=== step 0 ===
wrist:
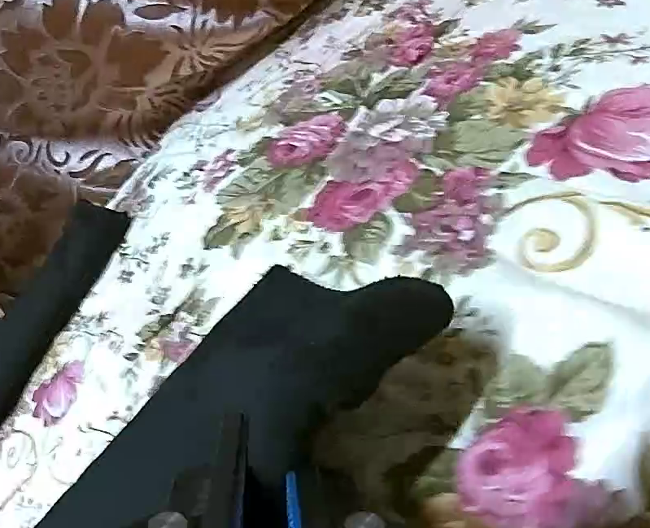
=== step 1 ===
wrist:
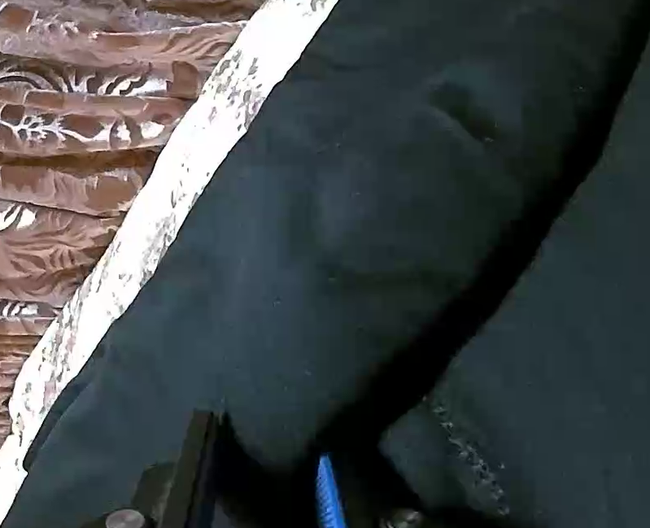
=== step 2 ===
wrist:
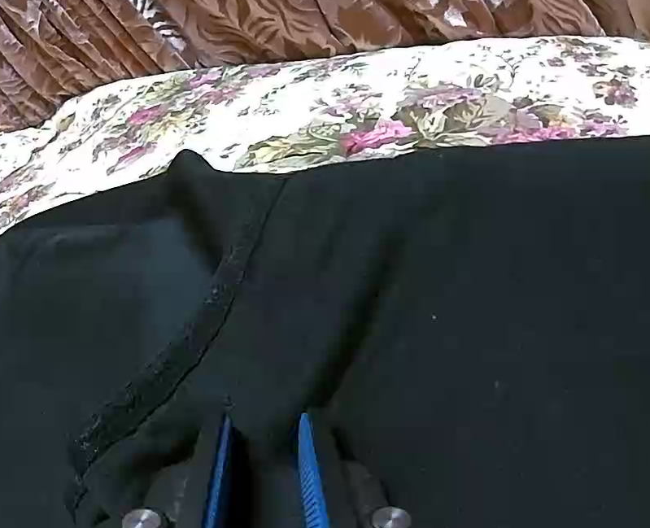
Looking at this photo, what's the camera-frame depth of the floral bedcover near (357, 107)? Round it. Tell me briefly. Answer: The floral bedcover near (357, 107) sits about 37 cm away.
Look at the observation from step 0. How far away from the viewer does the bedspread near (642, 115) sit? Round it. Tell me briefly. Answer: Depth: 17 cm.
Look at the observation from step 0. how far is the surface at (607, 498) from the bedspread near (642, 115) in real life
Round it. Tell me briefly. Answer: Roughly 15 cm.
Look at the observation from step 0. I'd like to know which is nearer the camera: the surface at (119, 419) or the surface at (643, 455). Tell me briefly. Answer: I'd say the surface at (643, 455).
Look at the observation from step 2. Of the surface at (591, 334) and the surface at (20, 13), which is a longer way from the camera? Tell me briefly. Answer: The surface at (20, 13) is more distant.
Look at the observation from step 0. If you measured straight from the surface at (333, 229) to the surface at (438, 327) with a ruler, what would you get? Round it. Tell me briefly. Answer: Around 11 cm, point to point.
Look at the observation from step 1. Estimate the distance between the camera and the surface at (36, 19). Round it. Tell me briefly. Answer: Estimated at 34 cm.
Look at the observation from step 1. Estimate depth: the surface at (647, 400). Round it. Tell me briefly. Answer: It's about 7 cm away.
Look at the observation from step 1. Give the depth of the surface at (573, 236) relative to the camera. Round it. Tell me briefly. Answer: It's roughly 10 cm from the lens.
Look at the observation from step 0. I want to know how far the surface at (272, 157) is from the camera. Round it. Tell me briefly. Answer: Close to 33 cm.
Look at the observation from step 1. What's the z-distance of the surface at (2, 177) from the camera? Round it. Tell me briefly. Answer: Roughly 48 cm from the viewpoint.
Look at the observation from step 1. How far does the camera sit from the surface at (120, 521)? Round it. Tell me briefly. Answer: 7 cm from the camera.
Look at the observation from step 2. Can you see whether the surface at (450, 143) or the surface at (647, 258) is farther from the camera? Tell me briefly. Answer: I think the surface at (450, 143).
